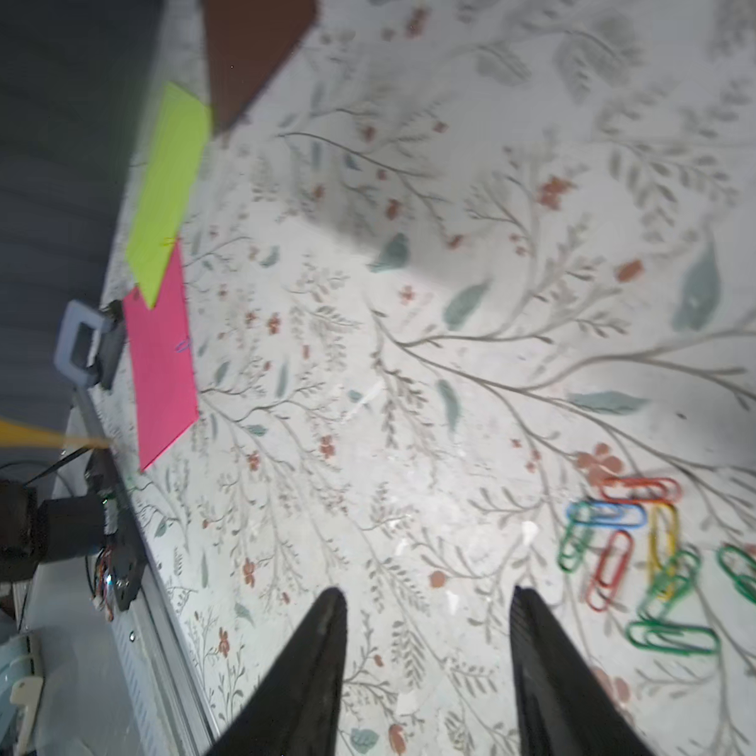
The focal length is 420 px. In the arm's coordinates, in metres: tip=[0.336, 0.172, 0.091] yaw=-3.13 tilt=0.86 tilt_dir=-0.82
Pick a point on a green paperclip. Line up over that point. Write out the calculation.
Green paperclip: at (579, 533)
Where the gripper would land: (570, 539)
Error right in the image ≈ 0.003 m
Error up in the image ≈ 0.003 m
Image right, in the arm's axes = (cos(yaw), sin(yaw)) = (cos(-3.13), sin(-3.13)) = (-1.000, -0.012)
Image up, in the arm's axes = (-sin(yaw), cos(yaw)) = (0.012, -1.000)
Move = error right × image right + error up × image up = 0.003 × (-1.000, -0.012) + 0.003 × (0.012, -1.000) = (-0.003, -0.003) m
New position = tip + move = (0.336, 0.172) + (-0.003, -0.003) = (0.333, 0.169) m
Length of the move = √((-0.003)² + (-0.003)²) = 0.004 m
Lined up to begin with (within 0.02 m)? 0.004 < 0.02, so yes
